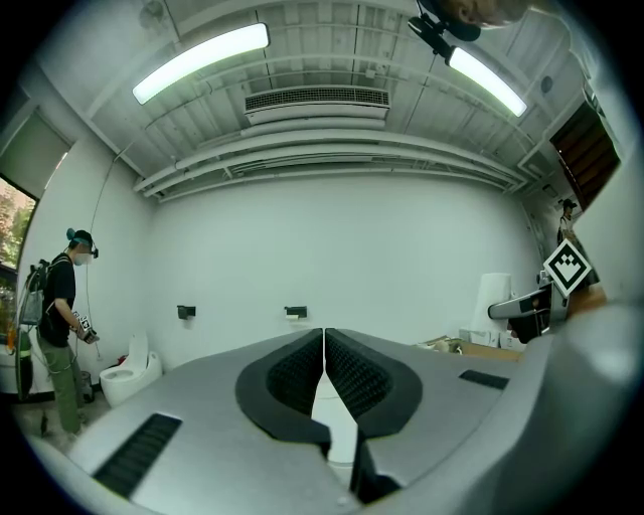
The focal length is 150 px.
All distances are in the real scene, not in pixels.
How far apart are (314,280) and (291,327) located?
48.4cm

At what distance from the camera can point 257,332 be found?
127.1 cm

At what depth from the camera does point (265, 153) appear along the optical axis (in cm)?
137.3

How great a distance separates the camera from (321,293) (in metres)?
1.359

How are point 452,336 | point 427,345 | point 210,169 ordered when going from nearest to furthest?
point 427,345 < point 452,336 < point 210,169

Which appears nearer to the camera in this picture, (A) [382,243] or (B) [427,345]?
(B) [427,345]

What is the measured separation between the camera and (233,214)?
63.69 inches

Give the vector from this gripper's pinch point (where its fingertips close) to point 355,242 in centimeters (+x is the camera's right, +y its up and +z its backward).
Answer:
(31.6, 17.6, -137.9)

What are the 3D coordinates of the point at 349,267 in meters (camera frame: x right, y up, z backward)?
(0.251, -0.112, -1.422)

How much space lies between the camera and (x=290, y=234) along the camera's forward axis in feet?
5.009

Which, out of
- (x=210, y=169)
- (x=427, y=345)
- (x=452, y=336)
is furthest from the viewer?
(x=210, y=169)

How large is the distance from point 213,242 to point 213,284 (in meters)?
0.478

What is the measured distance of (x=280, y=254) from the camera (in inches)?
57.82

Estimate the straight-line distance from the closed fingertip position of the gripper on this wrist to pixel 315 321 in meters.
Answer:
1.304

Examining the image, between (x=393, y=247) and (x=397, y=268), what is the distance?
21.0 cm

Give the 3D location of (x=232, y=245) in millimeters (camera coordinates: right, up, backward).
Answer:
(-979, 101, -1509)

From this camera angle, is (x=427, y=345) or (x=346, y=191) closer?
(x=427, y=345)

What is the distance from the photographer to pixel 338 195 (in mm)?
1650

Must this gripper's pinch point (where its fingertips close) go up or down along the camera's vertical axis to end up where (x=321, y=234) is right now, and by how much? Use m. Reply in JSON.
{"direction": "up", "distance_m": 0.259}

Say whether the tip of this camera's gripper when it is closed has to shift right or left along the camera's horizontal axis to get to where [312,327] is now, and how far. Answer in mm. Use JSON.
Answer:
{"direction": "left", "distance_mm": 104}

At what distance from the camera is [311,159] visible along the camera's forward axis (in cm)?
163.5

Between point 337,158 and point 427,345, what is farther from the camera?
point 337,158

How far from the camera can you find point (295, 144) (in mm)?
1421

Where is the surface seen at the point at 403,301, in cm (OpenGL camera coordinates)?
(76.2, -44.1, -132.3)

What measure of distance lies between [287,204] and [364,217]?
0.864 m

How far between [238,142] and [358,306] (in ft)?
6.502

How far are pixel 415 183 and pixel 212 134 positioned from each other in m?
2.639
